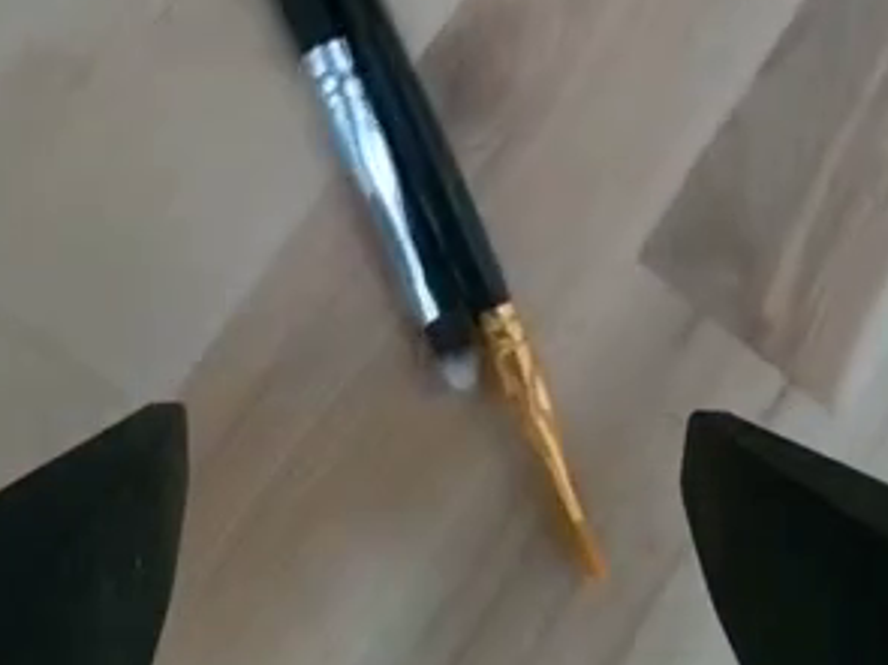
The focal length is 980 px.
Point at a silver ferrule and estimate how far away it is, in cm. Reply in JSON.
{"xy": [362, 145], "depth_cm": 13.6}
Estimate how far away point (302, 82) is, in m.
0.138
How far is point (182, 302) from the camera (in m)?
0.134
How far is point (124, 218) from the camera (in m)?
0.133
